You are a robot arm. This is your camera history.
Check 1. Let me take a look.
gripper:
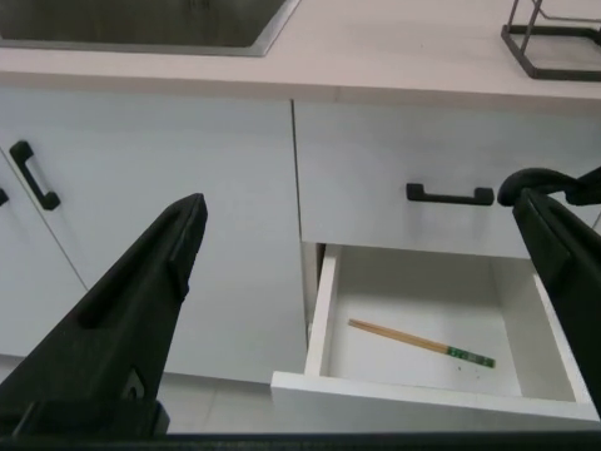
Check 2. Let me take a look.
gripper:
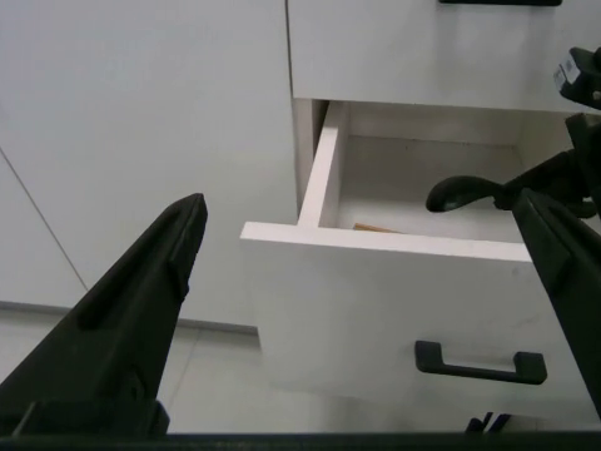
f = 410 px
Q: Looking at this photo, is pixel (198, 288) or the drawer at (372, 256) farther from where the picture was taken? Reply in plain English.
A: Pixel (198, 288).
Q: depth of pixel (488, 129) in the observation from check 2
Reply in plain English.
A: Its depth is about 62.1 cm.
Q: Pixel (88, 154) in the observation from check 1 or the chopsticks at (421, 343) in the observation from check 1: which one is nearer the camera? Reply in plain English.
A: pixel (88, 154) in the observation from check 1
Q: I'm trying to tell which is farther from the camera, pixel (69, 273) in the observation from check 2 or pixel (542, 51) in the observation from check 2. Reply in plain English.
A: It's pixel (69, 273) in the observation from check 2.
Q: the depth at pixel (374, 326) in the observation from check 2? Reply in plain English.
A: I'd say 31.9 cm.
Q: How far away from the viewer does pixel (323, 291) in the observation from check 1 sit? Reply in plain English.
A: Close to 54.6 cm.
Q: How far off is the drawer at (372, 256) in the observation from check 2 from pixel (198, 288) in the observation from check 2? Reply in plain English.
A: I get 42.8 cm.
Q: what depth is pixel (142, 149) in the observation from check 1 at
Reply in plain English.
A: I'd estimate 50.5 cm.
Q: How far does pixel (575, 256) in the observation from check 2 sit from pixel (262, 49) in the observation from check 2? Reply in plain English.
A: That's roughly 36.9 cm.
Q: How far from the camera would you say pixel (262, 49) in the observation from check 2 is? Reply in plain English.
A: Looks like 40.1 cm.
